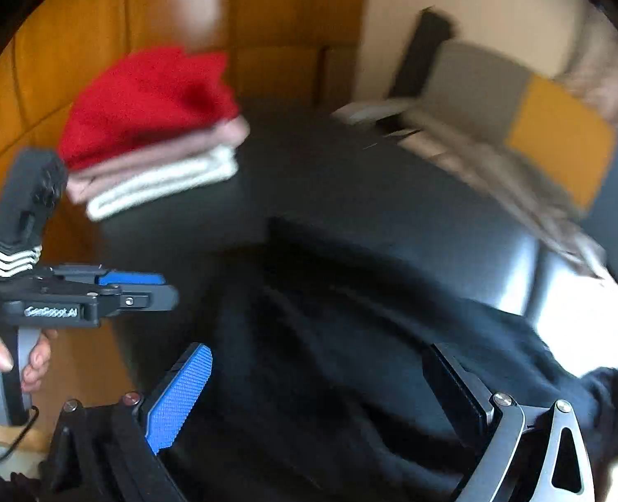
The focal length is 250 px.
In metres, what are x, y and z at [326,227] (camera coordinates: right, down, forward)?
(0.019, -0.025, 0.263)

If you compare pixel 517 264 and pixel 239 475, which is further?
pixel 517 264

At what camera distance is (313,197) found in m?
0.30

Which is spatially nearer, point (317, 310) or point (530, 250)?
point (317, 310)

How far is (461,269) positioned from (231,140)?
32.3cm

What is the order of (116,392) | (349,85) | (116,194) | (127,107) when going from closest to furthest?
(116,392), (127,107), (116,194), (349,85)

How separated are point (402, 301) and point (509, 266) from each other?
183 millimetres

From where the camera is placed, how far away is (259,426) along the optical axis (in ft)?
0.45

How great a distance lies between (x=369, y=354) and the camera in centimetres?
17.4

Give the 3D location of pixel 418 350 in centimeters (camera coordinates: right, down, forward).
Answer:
(8.7, 7.8, 17.6)

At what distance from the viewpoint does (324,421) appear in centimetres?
14.0

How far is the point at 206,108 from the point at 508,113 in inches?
35.46

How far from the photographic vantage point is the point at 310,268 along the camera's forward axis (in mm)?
225

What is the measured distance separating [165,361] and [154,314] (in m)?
0.05

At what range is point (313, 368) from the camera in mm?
166

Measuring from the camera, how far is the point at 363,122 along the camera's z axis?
2.117 ft

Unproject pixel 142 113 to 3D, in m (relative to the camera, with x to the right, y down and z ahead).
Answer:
(-0.195, -0.165, 0.217)

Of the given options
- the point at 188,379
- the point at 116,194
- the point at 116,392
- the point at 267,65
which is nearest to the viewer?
the point at 188,379

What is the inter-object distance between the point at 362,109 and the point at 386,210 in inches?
19.70

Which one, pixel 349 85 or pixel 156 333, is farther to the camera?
pixel 349 85

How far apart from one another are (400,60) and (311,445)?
1.19 metres

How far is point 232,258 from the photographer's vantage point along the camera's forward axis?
0.754 feet

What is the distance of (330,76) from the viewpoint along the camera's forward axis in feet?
3.44
